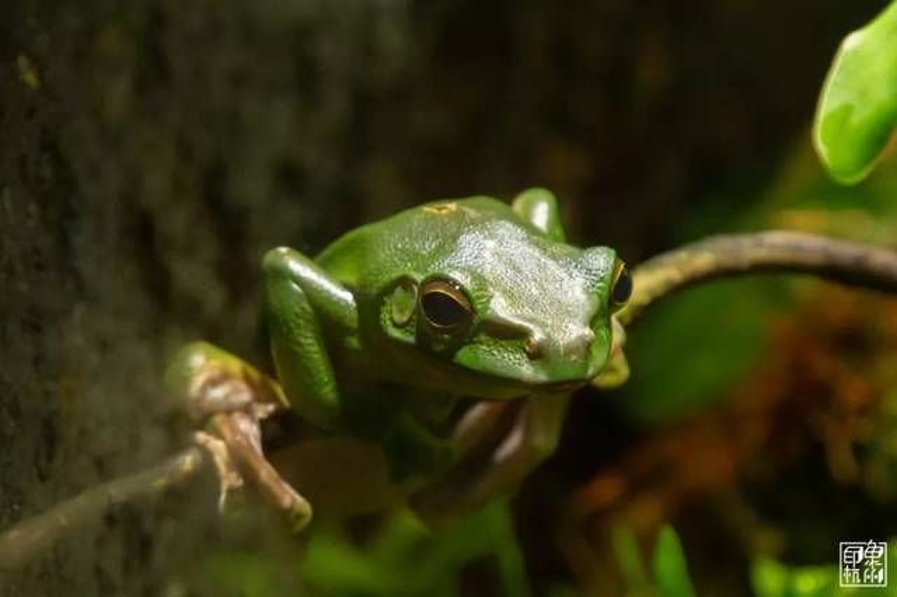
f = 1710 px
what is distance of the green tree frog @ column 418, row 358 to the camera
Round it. Around 19 cm.
